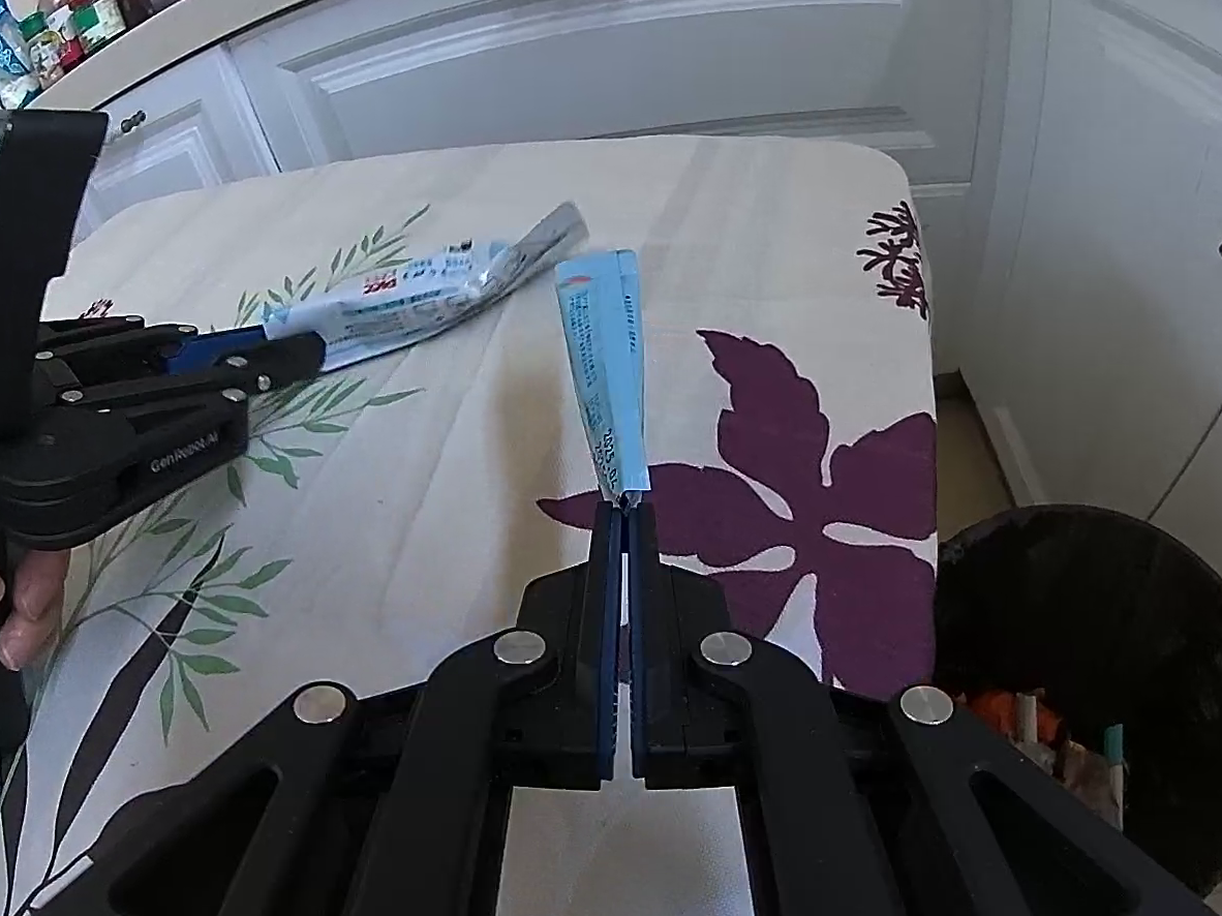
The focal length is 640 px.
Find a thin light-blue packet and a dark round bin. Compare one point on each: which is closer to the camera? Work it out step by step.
Thin light-blue packet: pixel (598, 288), depth ≈ 16.1 cm
Dark round bin: pixel (1086, 605), depth ≈ 31.5 cm
Compare the depths: 16.1 < 31.5
Closer to the camera: thin light-blue packet
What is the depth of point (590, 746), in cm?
6.5
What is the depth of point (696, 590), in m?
0.10
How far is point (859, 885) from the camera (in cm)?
4.0
